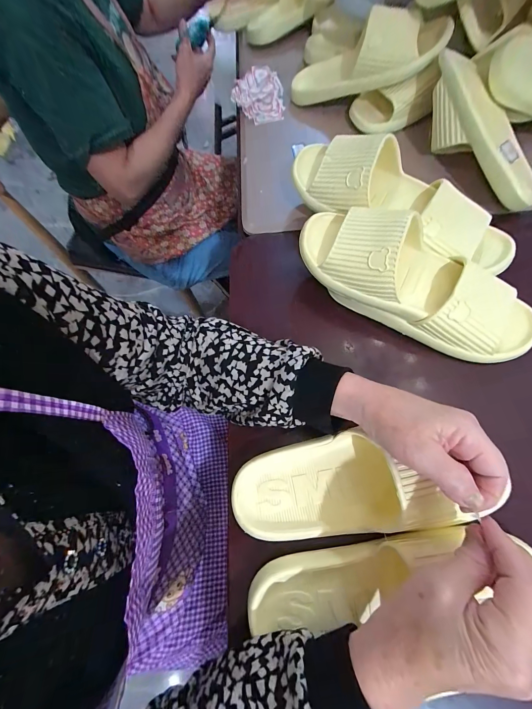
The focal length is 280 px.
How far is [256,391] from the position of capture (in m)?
0.29

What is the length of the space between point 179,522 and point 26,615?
281 millimetres

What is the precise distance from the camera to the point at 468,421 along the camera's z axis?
0.21 m

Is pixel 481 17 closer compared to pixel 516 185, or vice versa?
pixel 516 185

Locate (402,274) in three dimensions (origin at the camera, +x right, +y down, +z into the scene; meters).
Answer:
(0.171, -0.100, 0.354)

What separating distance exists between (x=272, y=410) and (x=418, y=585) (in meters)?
0.17

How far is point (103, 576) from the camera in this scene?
0.672 feet

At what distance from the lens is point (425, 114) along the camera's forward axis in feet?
1.62

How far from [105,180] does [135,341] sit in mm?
481

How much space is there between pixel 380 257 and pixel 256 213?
0.44 metres

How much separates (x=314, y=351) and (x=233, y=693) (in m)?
0.29

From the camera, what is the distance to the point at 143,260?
776 mm

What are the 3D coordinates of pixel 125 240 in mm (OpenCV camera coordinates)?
(-363, -294, 731)

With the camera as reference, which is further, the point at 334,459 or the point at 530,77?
the point at 530,77

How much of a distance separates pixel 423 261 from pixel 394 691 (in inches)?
15.48

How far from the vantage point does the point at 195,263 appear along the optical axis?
801 mm

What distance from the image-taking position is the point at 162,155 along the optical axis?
0.64 meters

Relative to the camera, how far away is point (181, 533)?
40.6 centimetres

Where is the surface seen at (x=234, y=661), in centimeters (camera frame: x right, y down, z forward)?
(-2.7, 25.5, 23.6)

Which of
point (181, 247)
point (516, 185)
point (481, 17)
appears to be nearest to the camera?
point (516, 185)

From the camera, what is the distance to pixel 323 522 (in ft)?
0.93

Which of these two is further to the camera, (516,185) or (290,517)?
(516,185)

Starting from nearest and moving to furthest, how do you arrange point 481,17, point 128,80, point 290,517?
1. point 290,517
2. point 481,17
3. point 128,80
